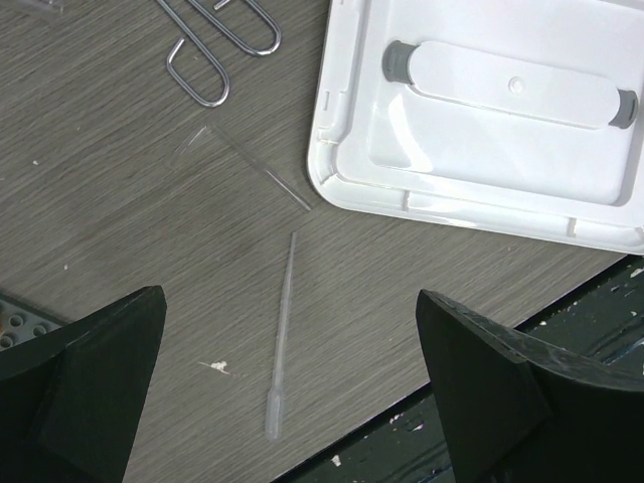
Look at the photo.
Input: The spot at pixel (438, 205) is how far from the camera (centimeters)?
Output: 32.5 cm
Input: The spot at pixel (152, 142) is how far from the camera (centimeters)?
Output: 29.1 cm
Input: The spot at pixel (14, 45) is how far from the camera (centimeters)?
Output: 27.1 cm
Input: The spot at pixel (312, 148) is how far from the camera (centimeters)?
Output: 29.9 cm
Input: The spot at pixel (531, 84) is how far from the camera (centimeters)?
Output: 33.1 cm
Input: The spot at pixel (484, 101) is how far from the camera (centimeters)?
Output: 32.6 cm
